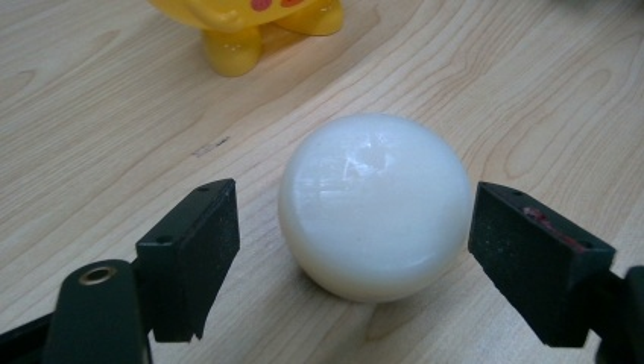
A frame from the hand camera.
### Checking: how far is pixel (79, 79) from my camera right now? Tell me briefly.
Estimated at 18.0 cm.

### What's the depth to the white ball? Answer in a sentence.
Its depth is about 10.1 cm.

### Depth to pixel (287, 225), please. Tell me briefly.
About 10.4 cm from the camera.

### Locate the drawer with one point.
I can't spot any drawer.

